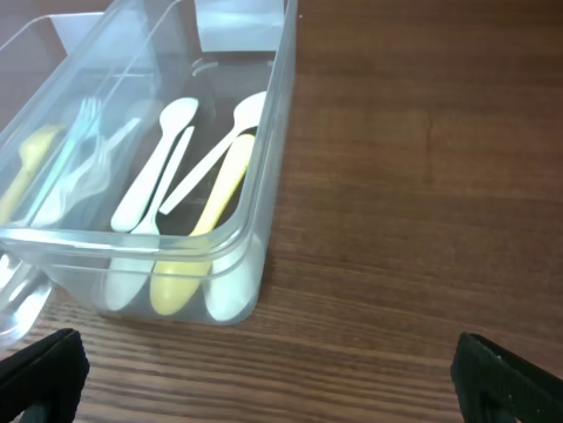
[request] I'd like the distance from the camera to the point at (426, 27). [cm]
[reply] 43.4 centimeters
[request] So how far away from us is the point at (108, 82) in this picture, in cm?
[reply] 28.2 centimeters
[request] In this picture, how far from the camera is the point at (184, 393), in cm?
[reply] 20.3 centimeters
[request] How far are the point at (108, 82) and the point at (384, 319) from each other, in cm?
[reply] 25.5 centimeters
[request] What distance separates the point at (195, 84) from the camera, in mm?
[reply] 387 millimeters
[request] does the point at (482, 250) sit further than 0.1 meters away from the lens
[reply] yes
